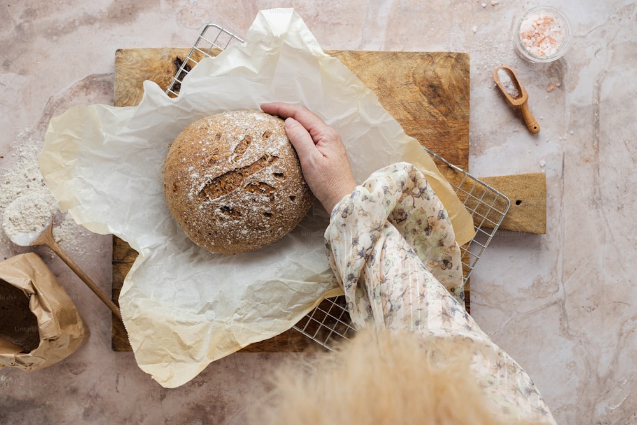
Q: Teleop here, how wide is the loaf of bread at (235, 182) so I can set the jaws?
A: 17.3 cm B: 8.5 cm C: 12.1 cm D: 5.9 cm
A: A
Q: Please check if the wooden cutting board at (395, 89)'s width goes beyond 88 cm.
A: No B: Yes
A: A
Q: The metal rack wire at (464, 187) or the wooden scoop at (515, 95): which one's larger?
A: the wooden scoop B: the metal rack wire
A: B
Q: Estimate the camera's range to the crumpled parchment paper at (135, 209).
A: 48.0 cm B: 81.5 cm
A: B
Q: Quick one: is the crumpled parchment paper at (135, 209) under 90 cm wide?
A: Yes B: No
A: A
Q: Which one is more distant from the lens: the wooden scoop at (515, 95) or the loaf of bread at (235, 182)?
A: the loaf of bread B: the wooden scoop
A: B
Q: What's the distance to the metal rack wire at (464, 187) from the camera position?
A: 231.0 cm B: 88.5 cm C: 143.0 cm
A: B
